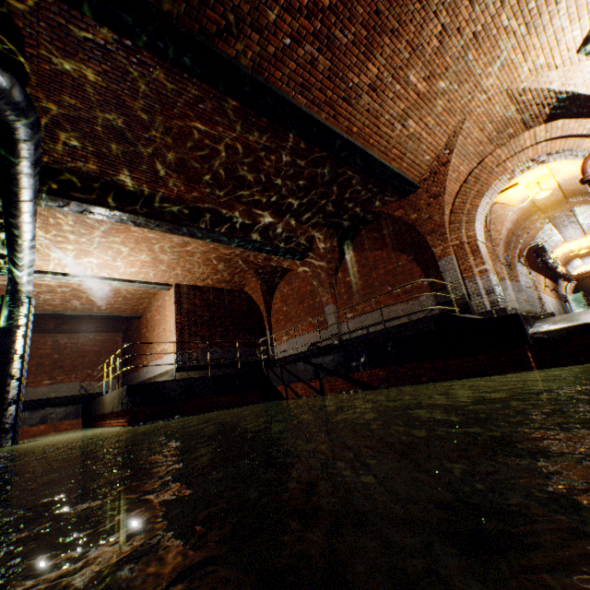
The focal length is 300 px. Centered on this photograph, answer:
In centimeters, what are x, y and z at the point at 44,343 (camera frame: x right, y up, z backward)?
(-1489, -288, -1755)

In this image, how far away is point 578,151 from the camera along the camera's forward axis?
7258 millimetres

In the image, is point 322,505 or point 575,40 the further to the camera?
point 322,505

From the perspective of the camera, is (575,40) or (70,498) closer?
(575,40)

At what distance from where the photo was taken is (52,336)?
58.6ft

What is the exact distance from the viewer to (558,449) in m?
5.32

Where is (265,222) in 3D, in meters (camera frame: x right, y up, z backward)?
(-0.99, 2.47, -10.09)

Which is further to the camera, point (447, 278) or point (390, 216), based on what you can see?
point (390, 216)

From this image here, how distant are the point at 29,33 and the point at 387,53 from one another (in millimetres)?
5735

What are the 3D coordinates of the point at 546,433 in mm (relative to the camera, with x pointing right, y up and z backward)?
(4650, -2568, -5461)

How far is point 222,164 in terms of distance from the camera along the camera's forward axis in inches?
294

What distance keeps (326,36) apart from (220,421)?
10.9 meters

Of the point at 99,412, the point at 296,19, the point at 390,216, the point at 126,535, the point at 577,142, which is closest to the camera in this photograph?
the point at 296,19

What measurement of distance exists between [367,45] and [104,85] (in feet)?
15.4

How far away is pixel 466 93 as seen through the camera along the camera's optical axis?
656 centimetres

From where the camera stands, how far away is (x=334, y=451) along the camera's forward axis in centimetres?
916

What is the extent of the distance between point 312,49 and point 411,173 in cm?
462

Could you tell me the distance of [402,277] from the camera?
10.3m

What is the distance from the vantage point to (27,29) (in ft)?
14.0

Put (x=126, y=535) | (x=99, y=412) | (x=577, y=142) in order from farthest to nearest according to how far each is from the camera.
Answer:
(x=99, y=412) > (x=126, y=535) > (x=577, y=142)

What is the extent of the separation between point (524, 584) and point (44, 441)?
1907cm

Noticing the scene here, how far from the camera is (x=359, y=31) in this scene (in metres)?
5.02

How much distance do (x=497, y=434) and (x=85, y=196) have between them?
1085cm
